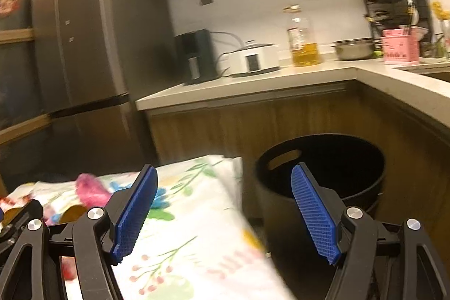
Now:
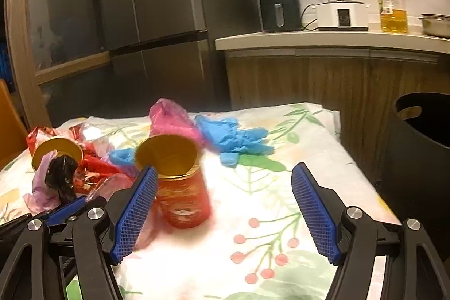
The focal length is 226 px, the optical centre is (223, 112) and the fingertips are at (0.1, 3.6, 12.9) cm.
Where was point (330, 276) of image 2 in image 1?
[192, 289]
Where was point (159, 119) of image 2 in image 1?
[81, 190]
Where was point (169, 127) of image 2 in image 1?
[88, 195]
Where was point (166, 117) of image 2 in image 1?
[86, 188]
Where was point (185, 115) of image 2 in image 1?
[100, 184]
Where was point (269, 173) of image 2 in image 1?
[162, 222]
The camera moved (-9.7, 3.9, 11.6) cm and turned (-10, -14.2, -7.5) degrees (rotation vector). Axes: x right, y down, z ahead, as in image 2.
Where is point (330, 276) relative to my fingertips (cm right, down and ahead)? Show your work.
In image 1: (192, 289)
Lens distortion: too large to triangulate
Estimated depth ~ 13.7 cm
Right of the camera ~ 9.0 cm
Down from the camera ~ 13.8 cm
Offset = (right, down, depth) - fingertips = (9.0, 13.8, 13.7) - (0.1, 3.6, 12.9) = (8.9, 10.2, 0.8) cm
Is that point where the fingertips would close? no
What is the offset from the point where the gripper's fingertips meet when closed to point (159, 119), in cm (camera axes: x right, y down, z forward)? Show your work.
In image 1: (81, 190)
Lens distortion: too large to triangulate
Estimated depth ~ 30.8 cm
Right of the camera ~ -9.0 cm
Down from the camera ~ 1.0 cm
Offset = (right, down, depth) - fingertips = (-9.0, 1.0, 30.8) - (0.1, 3.6, 12.9) = (-9.1, -2.6, 17.9) cm
Is that point where the fingertips would close? no
